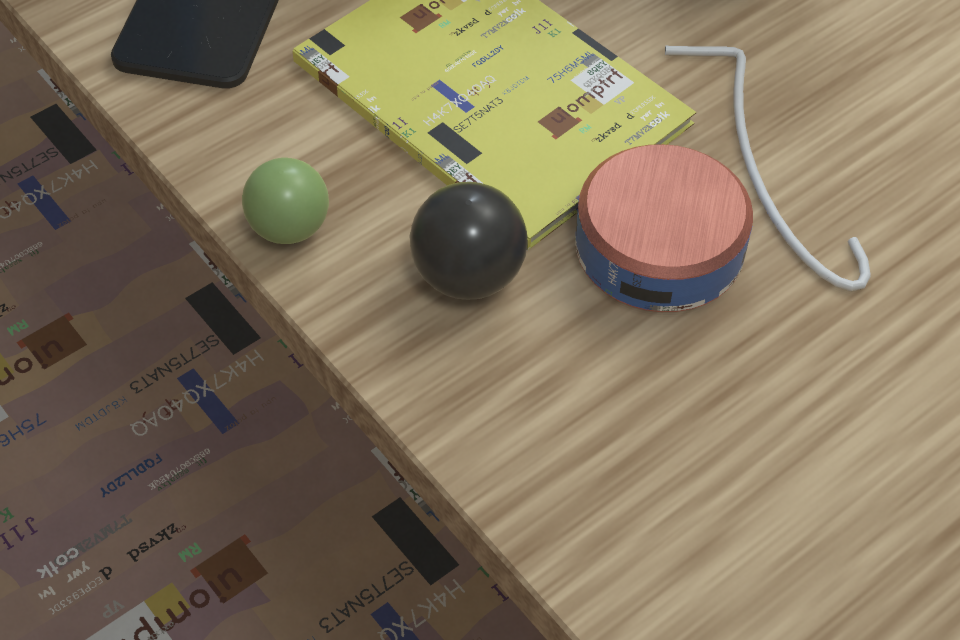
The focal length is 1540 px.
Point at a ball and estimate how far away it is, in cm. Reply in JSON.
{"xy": [468, 240], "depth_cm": 71.2}
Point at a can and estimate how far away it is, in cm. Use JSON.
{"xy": [663, 227], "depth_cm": 73.8}
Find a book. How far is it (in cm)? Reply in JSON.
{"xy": [493, 95], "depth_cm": 82.3}
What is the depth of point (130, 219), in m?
1.729
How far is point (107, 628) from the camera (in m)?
1.440
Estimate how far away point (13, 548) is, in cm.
148.8
